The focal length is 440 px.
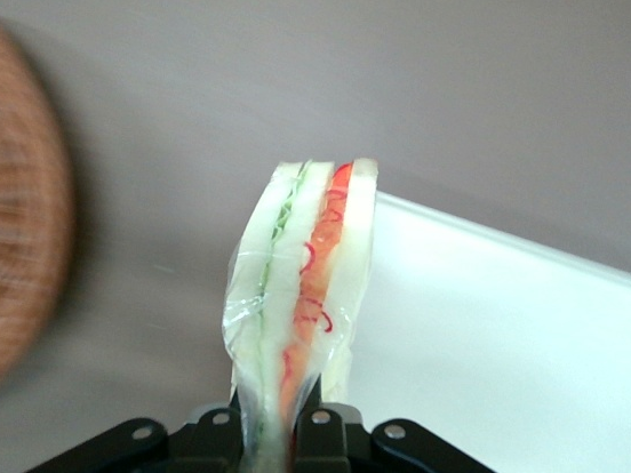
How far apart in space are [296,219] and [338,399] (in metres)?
0.063

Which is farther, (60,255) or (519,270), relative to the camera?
(519,270)

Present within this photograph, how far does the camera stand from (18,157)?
0.285 m

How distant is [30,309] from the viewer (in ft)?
0.831

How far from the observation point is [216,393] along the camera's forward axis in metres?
0.325

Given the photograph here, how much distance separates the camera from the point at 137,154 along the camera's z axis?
12.00 inches

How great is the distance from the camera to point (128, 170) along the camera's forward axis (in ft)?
1.003

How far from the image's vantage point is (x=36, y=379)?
317mm

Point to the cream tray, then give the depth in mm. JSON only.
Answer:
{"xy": [520, 350], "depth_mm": 329}

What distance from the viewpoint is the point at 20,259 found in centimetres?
29.0

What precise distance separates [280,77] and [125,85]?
0.105 m

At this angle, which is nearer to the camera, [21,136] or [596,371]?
[21,136]

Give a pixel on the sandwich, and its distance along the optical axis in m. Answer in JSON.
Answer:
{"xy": [297, 287], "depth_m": 0.144}

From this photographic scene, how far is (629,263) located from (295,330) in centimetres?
30.6

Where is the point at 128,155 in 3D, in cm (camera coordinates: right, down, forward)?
(-12.8, -5.5, 30.5)

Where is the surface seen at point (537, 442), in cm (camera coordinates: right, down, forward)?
(17.1, 15.9, 33.6)

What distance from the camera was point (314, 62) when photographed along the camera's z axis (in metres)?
0.305

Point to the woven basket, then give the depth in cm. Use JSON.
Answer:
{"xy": [0, 270], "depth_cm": 29.2}

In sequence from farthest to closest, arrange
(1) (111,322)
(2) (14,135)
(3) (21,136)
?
1. (1) (111,322)
2. (2) (14,135)
3. (3) (21,136)

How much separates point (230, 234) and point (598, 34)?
0.293m
